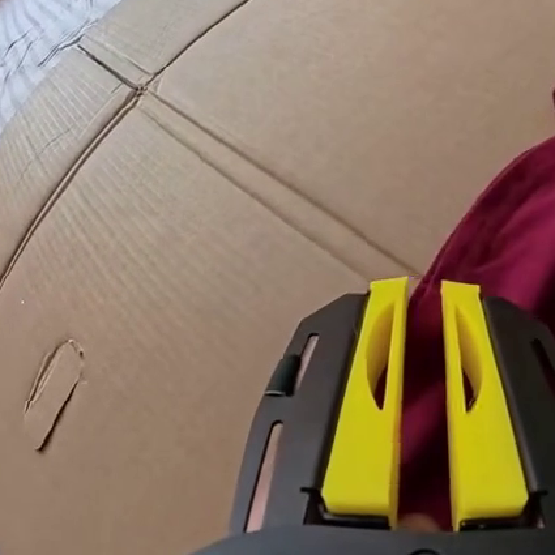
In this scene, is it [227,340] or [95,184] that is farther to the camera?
[95,184]

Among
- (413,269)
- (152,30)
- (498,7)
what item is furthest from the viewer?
(152,30)

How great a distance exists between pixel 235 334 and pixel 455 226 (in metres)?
0.247

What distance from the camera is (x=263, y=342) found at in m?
0.370

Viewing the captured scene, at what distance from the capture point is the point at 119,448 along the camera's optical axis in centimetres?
40.3

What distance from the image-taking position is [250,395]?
14.18 inches

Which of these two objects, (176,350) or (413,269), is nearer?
(413,269)

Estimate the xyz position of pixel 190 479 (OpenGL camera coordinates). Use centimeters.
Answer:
(-10.5, -20.4, -36.1)

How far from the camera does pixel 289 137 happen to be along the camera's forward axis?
0.436 meters

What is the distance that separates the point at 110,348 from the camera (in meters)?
0.444

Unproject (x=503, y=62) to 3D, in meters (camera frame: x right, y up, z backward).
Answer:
(0.269, 0.292, -0.369)

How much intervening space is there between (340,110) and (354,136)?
47mm

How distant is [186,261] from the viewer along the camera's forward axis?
0.434m

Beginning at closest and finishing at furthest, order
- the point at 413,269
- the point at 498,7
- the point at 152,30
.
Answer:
the point at 413,269 < the point at 498,7 < the point at 152,30

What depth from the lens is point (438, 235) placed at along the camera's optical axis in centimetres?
33.5

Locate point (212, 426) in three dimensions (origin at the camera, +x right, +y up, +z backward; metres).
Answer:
(-0.073, -0.147, -0.367)

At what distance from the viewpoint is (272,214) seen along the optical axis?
1.345 feet

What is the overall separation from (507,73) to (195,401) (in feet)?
1.750

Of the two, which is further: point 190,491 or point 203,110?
point 203,110

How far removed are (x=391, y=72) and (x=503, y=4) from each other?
9.68 inches

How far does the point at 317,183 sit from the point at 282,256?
3.53 inches

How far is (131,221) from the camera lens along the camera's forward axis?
1.604 ft

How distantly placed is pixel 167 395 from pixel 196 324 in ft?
0.270
